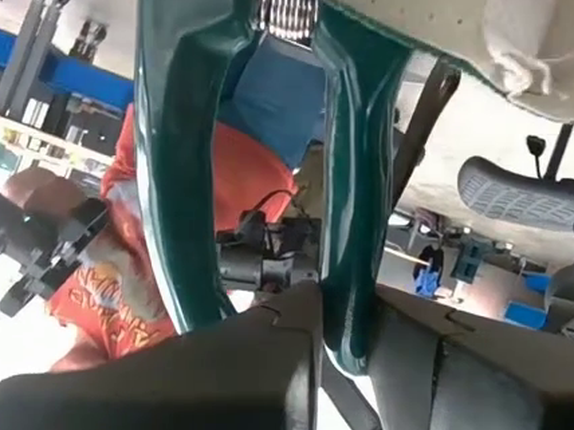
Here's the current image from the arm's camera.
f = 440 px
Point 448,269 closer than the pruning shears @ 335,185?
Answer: no
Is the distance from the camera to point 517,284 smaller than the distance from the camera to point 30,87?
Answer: no
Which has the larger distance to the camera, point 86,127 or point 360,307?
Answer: point 86,127
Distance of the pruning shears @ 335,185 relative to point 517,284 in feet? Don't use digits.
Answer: nineteen feet
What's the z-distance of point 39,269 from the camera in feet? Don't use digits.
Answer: two feet
